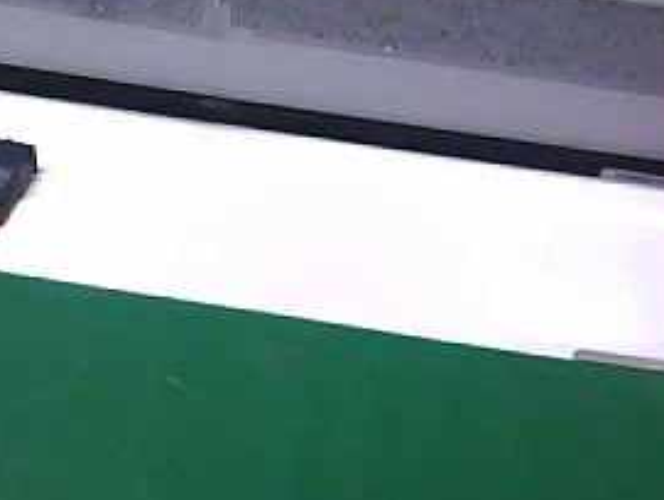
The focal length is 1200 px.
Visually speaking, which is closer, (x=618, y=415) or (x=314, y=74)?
(x=618, y=415)

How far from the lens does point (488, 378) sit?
0.367 m

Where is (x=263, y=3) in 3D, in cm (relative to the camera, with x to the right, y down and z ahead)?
(-2.8, -10.0, 50.1)

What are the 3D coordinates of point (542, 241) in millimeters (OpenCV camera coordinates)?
(89, -3, 514)

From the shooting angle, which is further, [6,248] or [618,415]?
[6,248]

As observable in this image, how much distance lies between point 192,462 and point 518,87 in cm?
25.5

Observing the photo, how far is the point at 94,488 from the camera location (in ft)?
1.087

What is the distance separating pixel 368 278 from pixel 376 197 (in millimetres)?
50

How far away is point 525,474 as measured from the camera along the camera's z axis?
34.4 cm

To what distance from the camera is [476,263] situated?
0.502 meters

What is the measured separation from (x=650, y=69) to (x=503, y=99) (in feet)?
0.212

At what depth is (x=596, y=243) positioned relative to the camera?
515 mm

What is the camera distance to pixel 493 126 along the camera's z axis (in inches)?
21.43

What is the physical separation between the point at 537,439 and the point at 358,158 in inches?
8.75

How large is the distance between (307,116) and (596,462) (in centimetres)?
25.8

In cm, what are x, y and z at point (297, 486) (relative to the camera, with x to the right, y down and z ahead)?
(-1.0, 6.7, 33.6)

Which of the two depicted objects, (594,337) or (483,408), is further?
(594,337)

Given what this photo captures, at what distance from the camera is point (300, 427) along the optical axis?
0.350 meters

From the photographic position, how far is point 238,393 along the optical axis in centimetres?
35.7

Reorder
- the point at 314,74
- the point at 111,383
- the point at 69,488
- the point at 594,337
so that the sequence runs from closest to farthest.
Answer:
1. the point at 69,488
2. the point at 111,383
3. the point at 594,337
4. the point at 314,74

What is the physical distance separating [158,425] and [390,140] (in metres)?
0.244

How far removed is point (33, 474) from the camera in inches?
13.11

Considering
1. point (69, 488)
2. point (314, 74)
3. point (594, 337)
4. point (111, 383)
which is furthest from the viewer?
point (314, 74)
